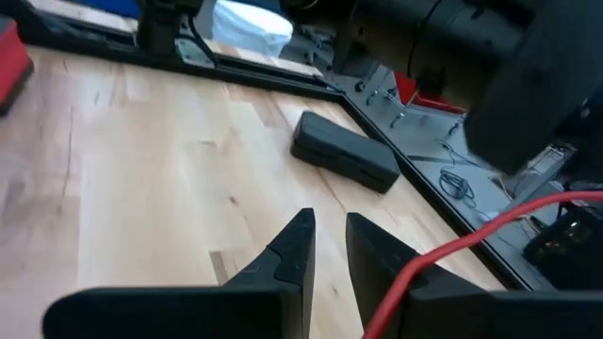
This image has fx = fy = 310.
The black case at column 327, row 145 length?
=> 6.2 inches.
